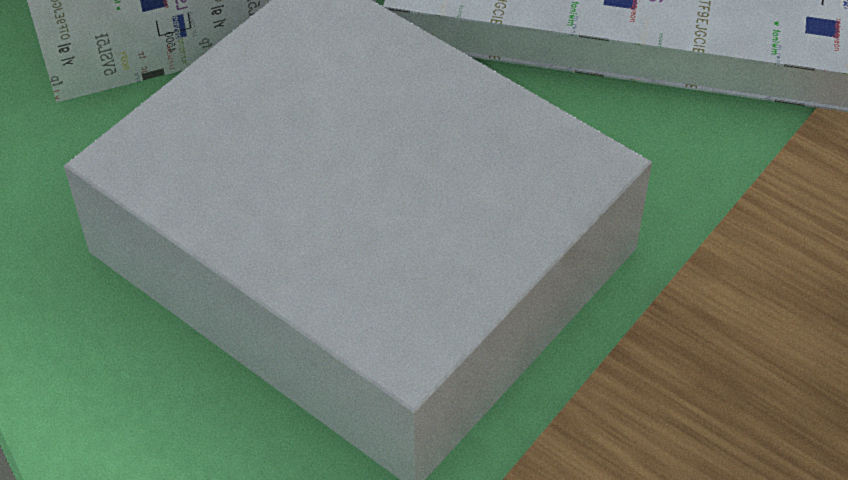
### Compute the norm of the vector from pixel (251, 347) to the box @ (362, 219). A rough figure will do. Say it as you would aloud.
Six centimetres

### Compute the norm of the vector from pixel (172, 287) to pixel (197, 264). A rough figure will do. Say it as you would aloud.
Three centimetres

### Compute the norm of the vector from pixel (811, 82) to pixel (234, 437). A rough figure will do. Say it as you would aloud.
Twenty-five centimetres

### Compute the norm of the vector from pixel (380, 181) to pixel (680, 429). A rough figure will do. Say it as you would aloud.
Thirteen centimetres

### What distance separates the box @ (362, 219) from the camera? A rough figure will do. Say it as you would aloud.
Forty-eight centimetres

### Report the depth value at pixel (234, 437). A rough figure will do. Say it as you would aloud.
Forty-nine centimetres

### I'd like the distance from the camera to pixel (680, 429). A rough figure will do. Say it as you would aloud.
Forty-nine centimetres

